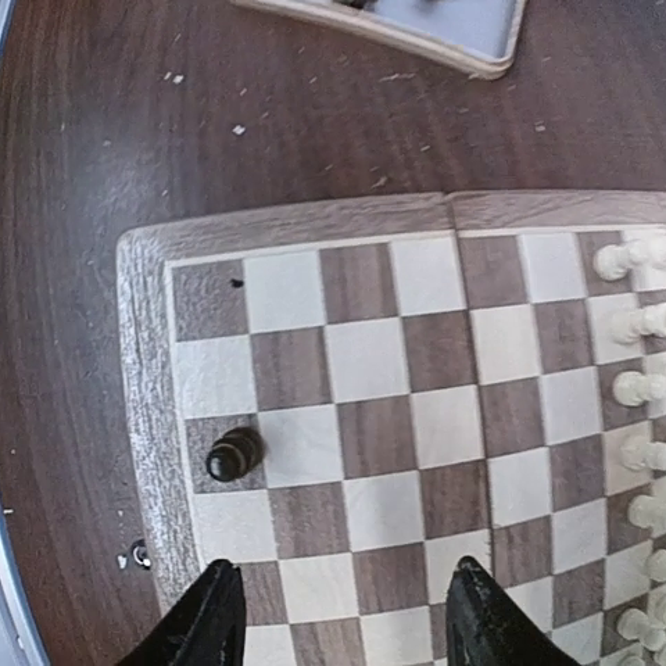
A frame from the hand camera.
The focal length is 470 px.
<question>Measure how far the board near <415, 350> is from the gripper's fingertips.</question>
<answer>Around 10.7 centimetres</answer>
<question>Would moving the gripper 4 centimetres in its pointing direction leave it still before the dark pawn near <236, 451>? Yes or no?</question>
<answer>Yes</answer>
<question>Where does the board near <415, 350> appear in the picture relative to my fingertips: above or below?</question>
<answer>Above</answer>
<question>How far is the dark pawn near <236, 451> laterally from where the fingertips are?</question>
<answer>Left by 3.5 centimetres</answer>
